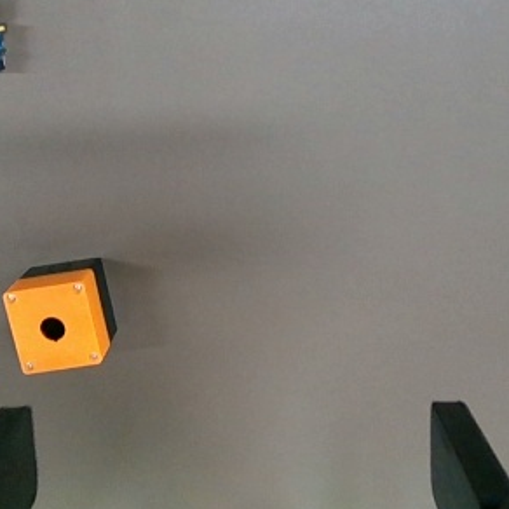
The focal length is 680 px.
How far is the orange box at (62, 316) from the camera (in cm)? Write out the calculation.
True size ≈ 8.9 cm
Opposite edges: (8, 324), (112, 309)
Size in the image = √((112 − 8)² + (324 − 309)²) = 105 px
Distance = focal length × true size / size in the image = 680 × 8.9 / 105 = 57.6 cm
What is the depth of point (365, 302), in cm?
64.3
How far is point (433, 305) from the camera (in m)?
0.645
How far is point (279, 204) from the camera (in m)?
0.622
